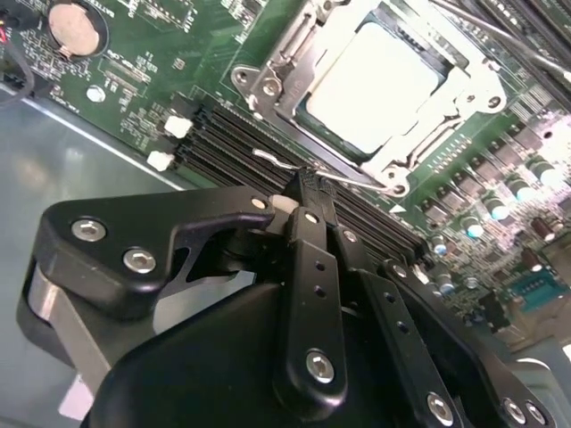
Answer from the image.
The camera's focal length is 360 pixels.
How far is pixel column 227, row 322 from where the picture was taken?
7.1 cm
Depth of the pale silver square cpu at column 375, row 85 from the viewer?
14.3 cm
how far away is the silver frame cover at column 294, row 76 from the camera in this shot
14.5 cm
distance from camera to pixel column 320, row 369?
6.2 cm
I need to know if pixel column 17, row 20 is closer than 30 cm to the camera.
Yep
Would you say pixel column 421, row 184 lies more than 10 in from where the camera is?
Nope
